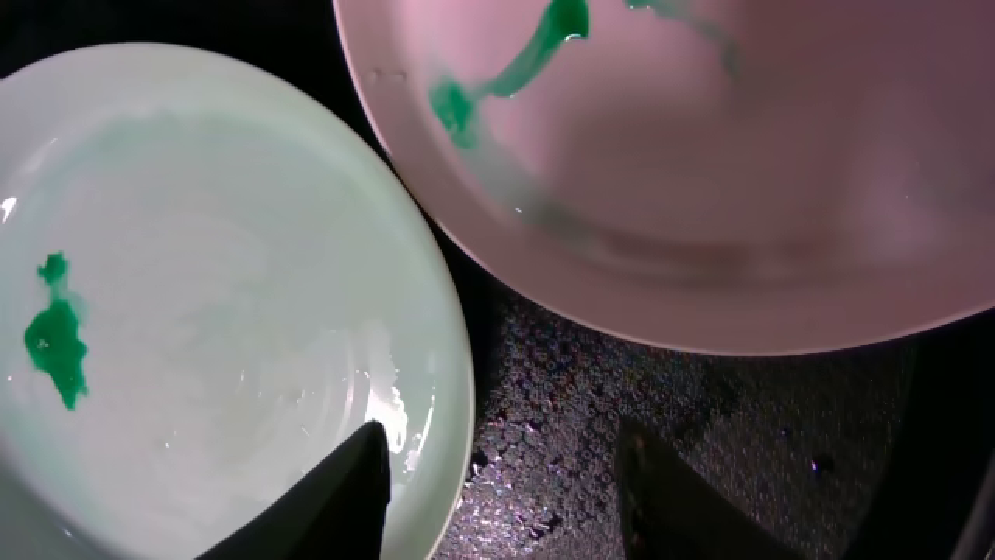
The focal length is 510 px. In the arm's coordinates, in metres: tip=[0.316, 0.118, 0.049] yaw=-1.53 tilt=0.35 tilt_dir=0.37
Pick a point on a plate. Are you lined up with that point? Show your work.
Plate: pixel (233, 321)
Where the gripper would land: (518, 367)
Offset right in the image ≈ -0.096 m
Offset up in the image ≈ 0.013 m
Image right, in the arm's axes = (cos(yaw), sin(yaw)) = (cos(-1.53), sin(-1.53)) = (0.041, -0.999)
Image up, in the arm's axes = (-sin(yaw), cos(yaw)) = (0.999, 0.041)
Move = offset right · image right + offset up · image up = -0.096 · (0.041, -0.999) + 0.013 · (0.999, 0.041) = (0.009, 0.096) m
Target = tip + move = (0.316, 0.118) + (0.009, 0.096) = (0.325, 0.214) m
Distance to move = √(0.009² + 0.096²) = 0.096 m
Lined up (within 0.02 m)? 0.096 ≥ 0.02, so no
